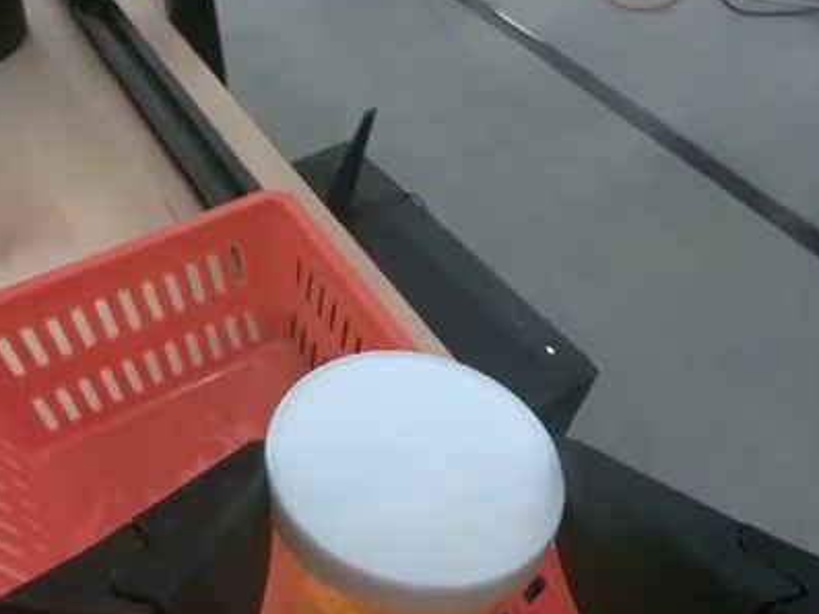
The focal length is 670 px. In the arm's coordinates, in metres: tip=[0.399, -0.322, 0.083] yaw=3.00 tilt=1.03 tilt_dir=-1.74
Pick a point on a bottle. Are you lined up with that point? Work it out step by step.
Bottle: at (407, 516)
Spot straight below the gripper: (413, 464)
Error right in the image ≈ -0.002 m
Error up in the image ≈ -0.012 m
Image right, in the arm's axes = (cos(yaw), sin(yaw)) = (cos(3.00), sin(3.00)) = (-0.990, 0.141)
Image up, in the arm's axes = (-sin(yaw), cos(yaw)) = (-0.141, -0.990)
Move = error right × image right + error up × image up = -0.002 × (-0.990, 0.141) + (-0.012) × (-0.141, -0.990) = (0.004, 0.012) m
Target = tip + move = (0.399, -0.322) + (0.004, 0.012) = (0.403, -0.310) m
Length of the move = √(0.004² + 0.012²) = 0.013 m
Lined up (within 0.02 m)? 0.013 < 0.02, so yes
